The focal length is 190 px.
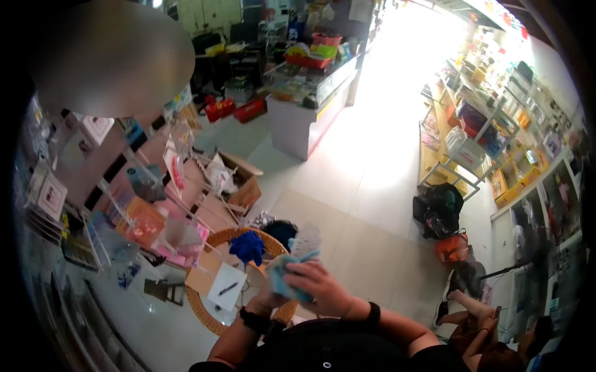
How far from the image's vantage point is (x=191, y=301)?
28.28 inches

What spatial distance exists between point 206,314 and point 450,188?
2153mm

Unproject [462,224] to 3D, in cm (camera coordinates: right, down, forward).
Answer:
(368.1, 57.3, 329.8)

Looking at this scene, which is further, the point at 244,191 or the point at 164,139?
the point at 244,191

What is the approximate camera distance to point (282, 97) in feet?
4.232

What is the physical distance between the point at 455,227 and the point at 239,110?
2.616 m

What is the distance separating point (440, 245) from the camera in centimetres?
131.9

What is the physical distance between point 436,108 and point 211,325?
2804 millimetres

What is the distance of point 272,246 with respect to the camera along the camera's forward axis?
85.0 cm

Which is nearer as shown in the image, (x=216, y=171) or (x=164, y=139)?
(x=164, y=139)

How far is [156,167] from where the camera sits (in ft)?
1.196

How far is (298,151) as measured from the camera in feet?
5.461

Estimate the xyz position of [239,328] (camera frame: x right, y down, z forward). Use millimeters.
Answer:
(-143, 286, 336)

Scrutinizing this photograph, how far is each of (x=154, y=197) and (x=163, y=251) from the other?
0.935 feet

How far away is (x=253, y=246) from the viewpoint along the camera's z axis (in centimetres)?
84.1

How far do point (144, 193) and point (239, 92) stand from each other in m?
2.211

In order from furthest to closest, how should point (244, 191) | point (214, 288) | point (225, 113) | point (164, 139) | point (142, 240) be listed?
point (225, 113) → point (244, 191) → point (214, 288) → point (164, 139) → point (142, 240)

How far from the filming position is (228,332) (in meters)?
0.326

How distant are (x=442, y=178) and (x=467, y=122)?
0.699 m

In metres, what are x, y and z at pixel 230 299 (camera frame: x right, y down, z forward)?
(-0.343, 0.463, 0.750)

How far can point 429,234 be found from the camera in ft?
4.635

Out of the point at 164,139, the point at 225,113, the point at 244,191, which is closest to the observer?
the point at 164,139
